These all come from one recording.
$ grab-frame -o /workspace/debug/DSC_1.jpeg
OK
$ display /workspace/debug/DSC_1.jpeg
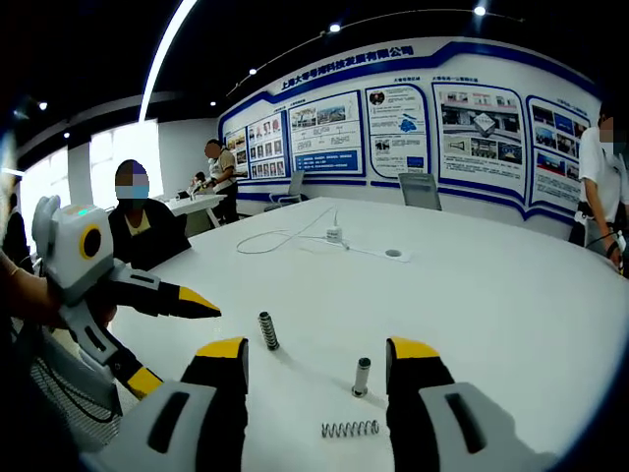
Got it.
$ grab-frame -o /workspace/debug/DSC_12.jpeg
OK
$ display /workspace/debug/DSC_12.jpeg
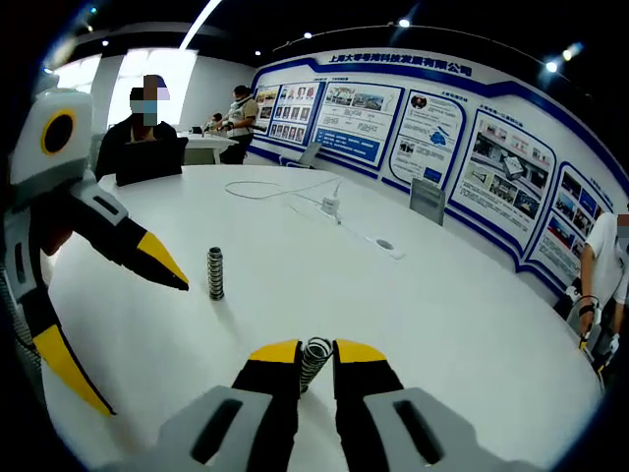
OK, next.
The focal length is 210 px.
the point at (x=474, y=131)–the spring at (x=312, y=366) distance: 88.6in
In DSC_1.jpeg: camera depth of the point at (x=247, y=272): 17.2in
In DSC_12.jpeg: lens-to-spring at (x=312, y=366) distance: 4.3in
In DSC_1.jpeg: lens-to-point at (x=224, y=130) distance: 150.1in
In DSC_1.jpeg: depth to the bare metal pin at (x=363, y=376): 6.0in
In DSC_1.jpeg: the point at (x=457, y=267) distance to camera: 15.2in
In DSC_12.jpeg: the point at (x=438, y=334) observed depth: 8.9in
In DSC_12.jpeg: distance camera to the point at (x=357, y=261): 13.6in
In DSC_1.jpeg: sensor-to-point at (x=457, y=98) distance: 49.9in
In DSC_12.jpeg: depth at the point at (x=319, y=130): 103.1in
